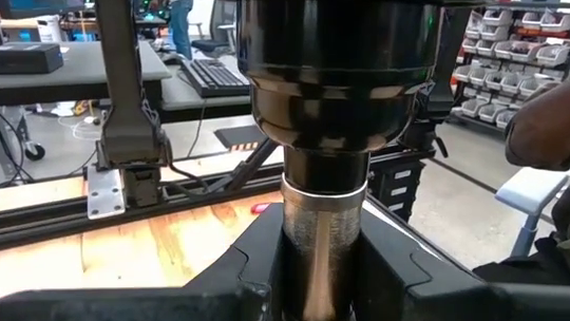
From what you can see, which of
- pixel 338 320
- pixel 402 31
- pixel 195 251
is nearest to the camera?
pixel 402 31

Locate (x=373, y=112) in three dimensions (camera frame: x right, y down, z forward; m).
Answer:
(0.017, -0.009, 0.065)

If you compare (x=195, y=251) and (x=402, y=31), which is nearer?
(x=402, y=31)

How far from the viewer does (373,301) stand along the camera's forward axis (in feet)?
0.237

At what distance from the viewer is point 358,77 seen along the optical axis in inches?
2.36

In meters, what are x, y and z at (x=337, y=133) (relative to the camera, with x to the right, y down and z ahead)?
(0.010, -0.005, 0.066)

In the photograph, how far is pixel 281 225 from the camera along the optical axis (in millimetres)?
85

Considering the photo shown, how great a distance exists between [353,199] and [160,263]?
403 millimetres

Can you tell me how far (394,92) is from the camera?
63 millimetres

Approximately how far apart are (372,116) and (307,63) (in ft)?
0.052

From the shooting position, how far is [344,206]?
76mm

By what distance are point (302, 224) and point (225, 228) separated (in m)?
0.430

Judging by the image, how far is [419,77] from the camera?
0.063m

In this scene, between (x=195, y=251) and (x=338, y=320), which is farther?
(x=195, y=251)

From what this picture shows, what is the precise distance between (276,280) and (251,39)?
0.047 m

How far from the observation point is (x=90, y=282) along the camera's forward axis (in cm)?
38.9

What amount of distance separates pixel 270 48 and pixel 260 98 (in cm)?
1.2

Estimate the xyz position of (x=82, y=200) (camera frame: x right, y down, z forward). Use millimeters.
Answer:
(-294, 57, 497)

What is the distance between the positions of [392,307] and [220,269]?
0.108 feet

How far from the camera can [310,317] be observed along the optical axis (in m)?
0.083

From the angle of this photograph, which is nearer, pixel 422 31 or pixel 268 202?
pixel 422 31

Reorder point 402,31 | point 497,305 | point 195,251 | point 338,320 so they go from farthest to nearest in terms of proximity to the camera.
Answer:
point 195,251 → point 338,320 → point 402,31 → point 497,305

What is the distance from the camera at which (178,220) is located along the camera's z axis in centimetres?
49.8
